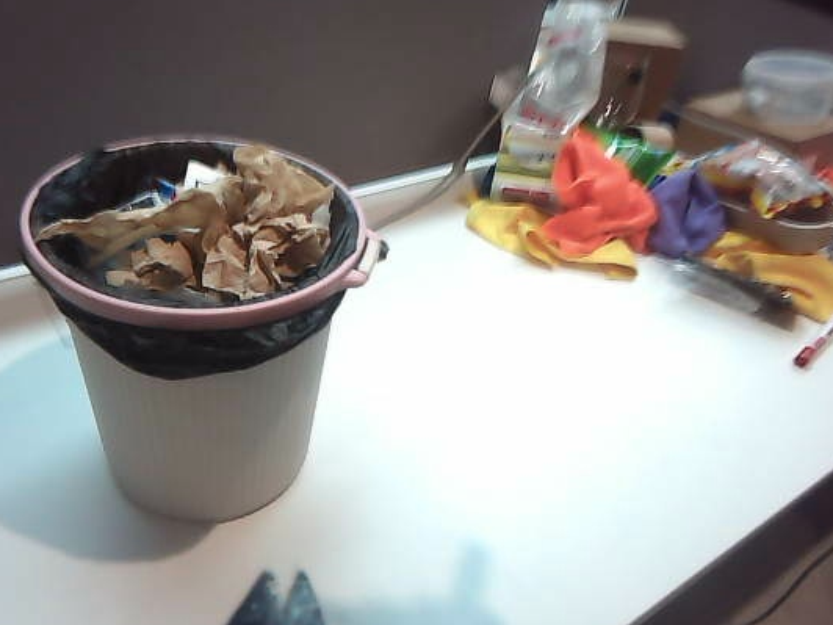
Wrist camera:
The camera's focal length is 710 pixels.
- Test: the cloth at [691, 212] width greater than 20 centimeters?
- no
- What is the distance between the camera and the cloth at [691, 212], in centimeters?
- 104.4 centimeters, roughly.
